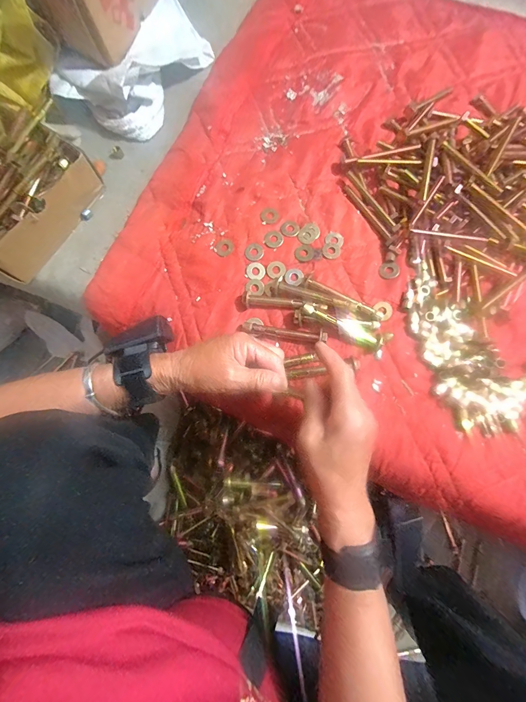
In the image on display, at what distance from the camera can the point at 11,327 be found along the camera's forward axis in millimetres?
791

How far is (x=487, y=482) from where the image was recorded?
0.33 m

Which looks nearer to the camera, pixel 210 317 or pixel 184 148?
pixel 210 317

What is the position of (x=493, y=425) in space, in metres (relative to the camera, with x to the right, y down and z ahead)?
(0.262, 0.084, 0.340)

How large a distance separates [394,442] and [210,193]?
15.69 inches

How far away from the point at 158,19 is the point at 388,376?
62.0 cm

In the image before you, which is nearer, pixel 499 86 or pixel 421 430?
pixel 421 430

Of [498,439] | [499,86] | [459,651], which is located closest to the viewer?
[498,439]

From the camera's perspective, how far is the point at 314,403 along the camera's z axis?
0.892ft

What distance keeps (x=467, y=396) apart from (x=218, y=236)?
369 millimetres

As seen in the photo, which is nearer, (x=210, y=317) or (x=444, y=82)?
(x=210, y=317)

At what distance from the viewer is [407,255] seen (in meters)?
0.39

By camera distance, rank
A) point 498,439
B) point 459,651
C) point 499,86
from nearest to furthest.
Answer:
point 498,439 < point 459,651 < point 499,86

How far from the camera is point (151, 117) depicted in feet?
1.46

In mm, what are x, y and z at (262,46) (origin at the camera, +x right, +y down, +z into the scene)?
(-1, -471, 464)

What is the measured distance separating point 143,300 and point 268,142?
11.48 inches

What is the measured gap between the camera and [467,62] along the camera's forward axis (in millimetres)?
478

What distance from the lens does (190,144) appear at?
42.6 cm

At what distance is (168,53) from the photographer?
1.516ft

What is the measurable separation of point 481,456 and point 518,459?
42 mm

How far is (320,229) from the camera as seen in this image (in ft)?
1.34

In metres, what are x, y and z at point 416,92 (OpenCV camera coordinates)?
(0.235, -0.395, 0.460)

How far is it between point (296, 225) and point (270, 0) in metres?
0.41
